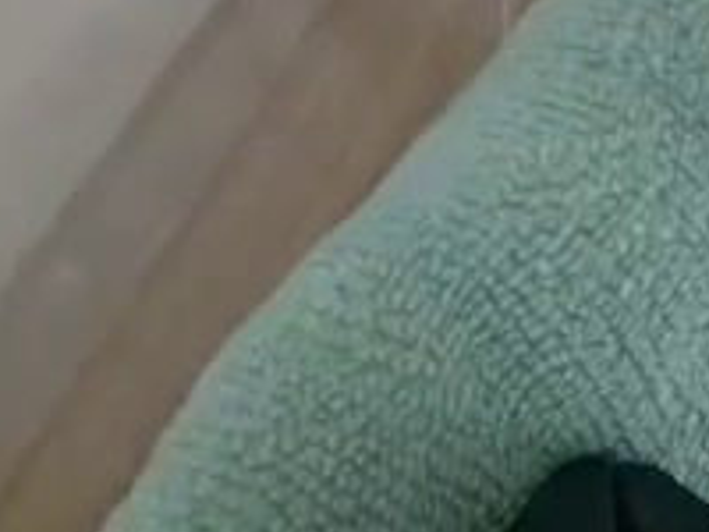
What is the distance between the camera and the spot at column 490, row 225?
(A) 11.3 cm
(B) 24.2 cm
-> (A)
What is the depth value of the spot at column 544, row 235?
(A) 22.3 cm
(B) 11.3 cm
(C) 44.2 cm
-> (B)
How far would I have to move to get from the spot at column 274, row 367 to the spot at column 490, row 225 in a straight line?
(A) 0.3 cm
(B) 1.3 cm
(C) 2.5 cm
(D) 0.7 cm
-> (C)
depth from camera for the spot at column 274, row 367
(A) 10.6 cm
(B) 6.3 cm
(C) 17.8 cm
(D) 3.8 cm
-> (A)
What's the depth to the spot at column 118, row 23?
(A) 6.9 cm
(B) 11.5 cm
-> (B)
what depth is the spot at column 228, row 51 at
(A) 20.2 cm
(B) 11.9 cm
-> (B)
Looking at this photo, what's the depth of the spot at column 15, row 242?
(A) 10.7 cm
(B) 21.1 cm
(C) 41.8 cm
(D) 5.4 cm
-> (A)
